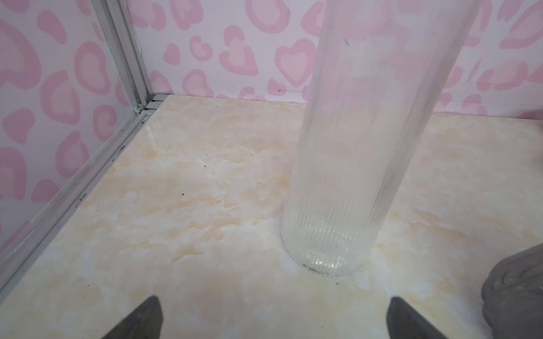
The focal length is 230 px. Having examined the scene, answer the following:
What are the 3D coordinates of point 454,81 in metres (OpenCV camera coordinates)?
(0.324, -0.146, 0.416)

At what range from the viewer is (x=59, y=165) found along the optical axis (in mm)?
317

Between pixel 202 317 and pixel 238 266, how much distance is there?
0.150 feet

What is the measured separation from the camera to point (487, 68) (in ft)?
1.312

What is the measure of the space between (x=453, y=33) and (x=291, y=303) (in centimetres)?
18.6

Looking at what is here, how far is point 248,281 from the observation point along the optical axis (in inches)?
7.77

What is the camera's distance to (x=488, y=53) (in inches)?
15.21

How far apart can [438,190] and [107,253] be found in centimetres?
36.3

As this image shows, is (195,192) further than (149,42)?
No

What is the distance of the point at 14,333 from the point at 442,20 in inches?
12.11

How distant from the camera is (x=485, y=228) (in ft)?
0.800

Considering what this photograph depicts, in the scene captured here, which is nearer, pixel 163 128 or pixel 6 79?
pixel 6 79

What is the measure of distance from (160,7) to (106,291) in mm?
390

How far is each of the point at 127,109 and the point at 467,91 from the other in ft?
2.048

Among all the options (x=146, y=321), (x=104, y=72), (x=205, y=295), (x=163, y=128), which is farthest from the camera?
(x=104, y=72)

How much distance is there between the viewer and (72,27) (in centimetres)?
32.6

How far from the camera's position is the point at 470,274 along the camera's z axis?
0.681ft

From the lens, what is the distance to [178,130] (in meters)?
0.353

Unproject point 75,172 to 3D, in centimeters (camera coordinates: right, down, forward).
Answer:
(-28.8, 0.5, 34.1)

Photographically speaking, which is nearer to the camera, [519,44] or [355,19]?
[355,19]

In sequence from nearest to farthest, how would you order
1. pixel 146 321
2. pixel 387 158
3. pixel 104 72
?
pixel 146 321, pixel 387 158, pixel 104 72

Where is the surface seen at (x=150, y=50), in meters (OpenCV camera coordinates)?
(-0.217, -0.199, 0.423)

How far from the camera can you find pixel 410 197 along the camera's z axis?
0.890ft
